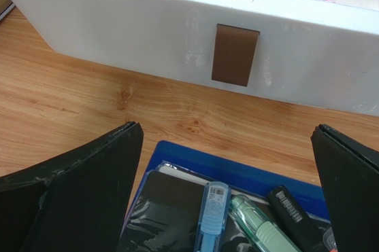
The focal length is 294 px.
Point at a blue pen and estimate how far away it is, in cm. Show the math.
Position in the image: (210, 222)
Opposite edges: (199, 220), (226, 225)
Span in the image = √((226 − 199)² + (225 − 220)²) = 27 px
Actual span ≈ 2.4 cm
Depth = focal length × actual span / span in the image = 294 × 2.4 / 27 = 26.1 cm
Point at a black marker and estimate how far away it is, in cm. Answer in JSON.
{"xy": [293, 211], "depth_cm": 28.0}
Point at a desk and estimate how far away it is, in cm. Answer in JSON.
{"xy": [45, 92], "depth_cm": 34.4}
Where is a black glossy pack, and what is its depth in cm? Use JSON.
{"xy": [167, 208], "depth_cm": 28.5}
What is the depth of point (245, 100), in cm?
36.1
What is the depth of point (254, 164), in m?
0.323
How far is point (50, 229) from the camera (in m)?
0.074
